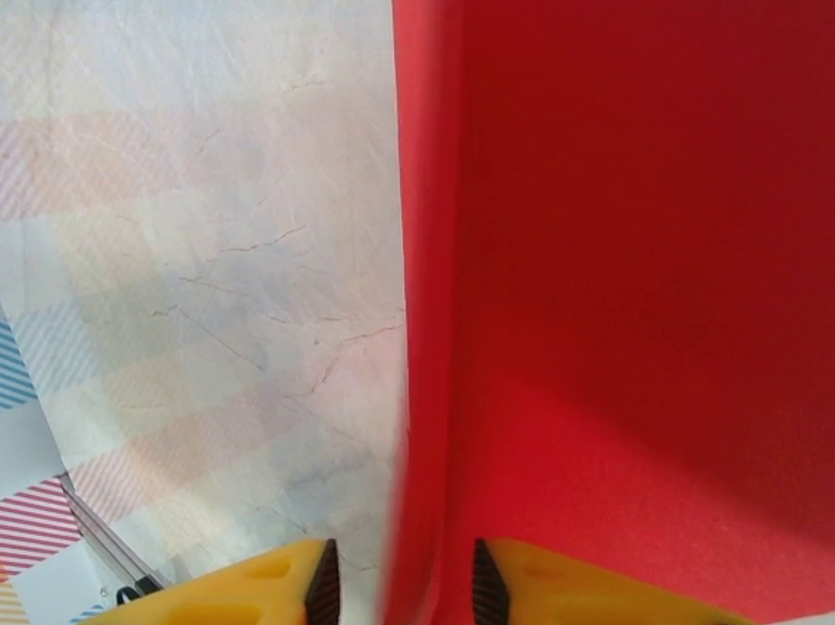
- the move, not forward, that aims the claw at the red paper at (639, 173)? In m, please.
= right: 0.037, up: 0.058
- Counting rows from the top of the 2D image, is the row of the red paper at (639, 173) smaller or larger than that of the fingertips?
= smaller
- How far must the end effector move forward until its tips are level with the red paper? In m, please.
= 0.026
